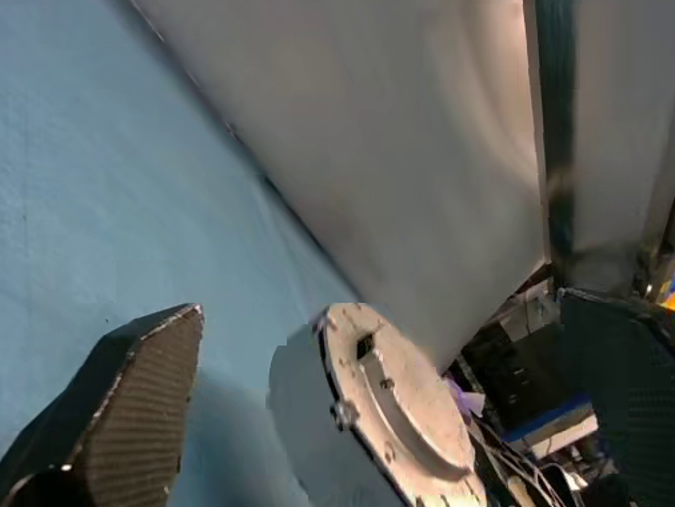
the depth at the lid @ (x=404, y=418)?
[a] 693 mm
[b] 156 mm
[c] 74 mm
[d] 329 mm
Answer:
[b]
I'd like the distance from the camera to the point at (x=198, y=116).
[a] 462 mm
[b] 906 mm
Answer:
[a]
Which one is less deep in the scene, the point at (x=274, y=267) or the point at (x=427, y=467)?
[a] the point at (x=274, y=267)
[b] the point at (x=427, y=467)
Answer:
[b]
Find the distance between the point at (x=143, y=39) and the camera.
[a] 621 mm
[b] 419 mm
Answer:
[b]
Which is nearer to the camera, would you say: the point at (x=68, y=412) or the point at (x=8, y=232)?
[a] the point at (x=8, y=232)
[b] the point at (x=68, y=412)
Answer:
[b]
